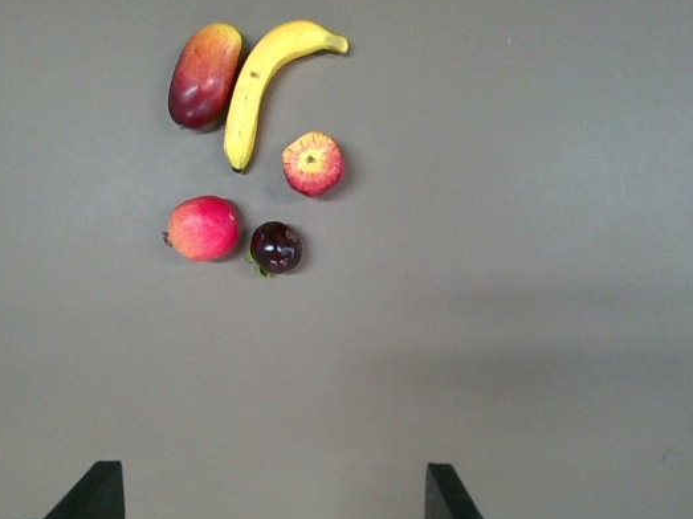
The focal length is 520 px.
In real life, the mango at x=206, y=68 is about 12 cm long.
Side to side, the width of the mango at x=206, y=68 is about 6 cm.
